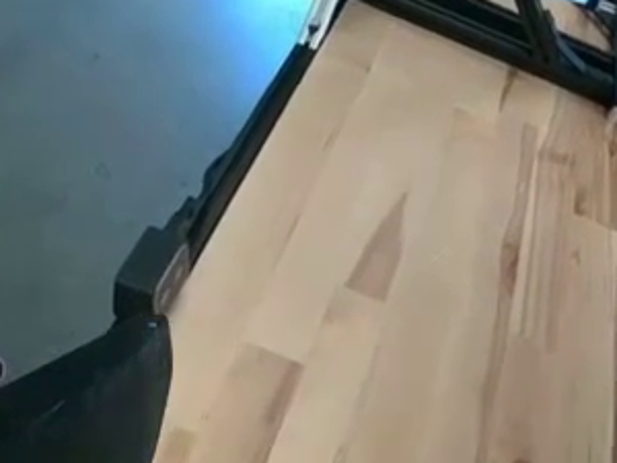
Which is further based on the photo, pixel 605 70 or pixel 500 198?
pixel 605 70

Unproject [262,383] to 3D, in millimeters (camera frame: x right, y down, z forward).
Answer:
(-28, 96, 424)

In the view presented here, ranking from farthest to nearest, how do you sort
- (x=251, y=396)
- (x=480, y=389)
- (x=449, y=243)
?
(x=449, y=243) > (x=480, y=389) > (x=251, y=396)

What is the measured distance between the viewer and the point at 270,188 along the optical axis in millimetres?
523

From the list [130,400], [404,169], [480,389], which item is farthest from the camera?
[404,169]

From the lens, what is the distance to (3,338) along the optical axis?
4.239ft

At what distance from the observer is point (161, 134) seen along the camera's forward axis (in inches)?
65.66

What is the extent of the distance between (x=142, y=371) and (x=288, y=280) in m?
0.38

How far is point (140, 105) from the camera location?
5.602 ft

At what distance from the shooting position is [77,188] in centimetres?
152.2

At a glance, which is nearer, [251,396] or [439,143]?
[251,396]

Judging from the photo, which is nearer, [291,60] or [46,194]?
[291,60]

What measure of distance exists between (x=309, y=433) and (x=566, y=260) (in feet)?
0.90

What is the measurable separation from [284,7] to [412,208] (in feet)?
5.62

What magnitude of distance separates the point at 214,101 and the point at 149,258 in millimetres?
1433

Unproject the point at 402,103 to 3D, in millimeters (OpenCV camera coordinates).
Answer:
(89, -120, 621)

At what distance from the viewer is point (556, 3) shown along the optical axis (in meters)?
0.80

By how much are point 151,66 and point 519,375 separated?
1547mm

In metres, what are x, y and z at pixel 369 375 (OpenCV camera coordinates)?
(0.041, 0.096, 0.444)

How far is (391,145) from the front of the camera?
585 millimetres

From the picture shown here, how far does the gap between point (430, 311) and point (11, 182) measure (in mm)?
1258

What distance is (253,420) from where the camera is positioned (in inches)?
16.08

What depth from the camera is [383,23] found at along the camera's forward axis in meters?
0.69
